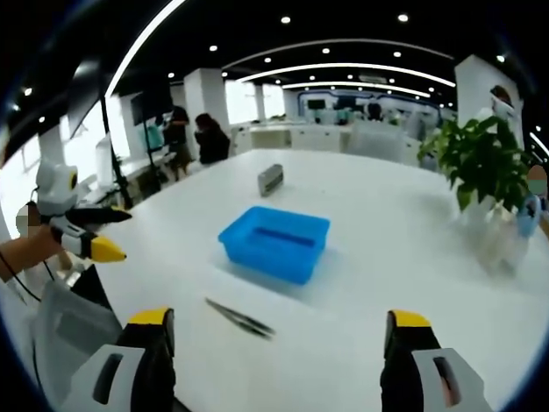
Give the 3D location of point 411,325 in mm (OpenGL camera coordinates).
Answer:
(69, -59, -59)

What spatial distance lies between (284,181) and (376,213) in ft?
1.13

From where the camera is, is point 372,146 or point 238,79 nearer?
point 372,146

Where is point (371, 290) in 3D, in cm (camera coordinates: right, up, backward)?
(15.2, -13.0, -24.0)

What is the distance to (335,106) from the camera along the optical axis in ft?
15.51

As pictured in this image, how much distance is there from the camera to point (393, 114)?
3.97 metres

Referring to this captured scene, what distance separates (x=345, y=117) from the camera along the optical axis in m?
4.50

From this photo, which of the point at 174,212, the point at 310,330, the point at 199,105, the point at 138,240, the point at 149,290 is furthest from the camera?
the point at 199,105

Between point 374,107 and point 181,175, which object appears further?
point 374,107

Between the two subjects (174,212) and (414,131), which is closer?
(174,212)

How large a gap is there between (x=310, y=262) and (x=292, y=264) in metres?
0.03

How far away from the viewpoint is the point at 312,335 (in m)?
0.19

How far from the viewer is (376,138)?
135.2cm

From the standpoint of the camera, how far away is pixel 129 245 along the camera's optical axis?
392mm

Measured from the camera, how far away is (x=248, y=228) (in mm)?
386

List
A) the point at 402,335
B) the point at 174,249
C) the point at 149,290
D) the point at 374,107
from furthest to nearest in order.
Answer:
the point at 374,107 → the point at 174,249 → the point at 149,290 → the point at 402,335

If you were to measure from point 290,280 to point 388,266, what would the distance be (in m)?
0.18

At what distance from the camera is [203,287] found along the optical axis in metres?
0.28

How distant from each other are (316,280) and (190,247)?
0.27 m

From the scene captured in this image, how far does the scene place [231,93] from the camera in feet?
14.29

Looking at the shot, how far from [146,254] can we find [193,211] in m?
0.20

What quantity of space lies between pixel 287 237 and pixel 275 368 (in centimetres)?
25.1

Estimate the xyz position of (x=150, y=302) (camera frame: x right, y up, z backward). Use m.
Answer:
(-0.221, -0.165, -0.240)
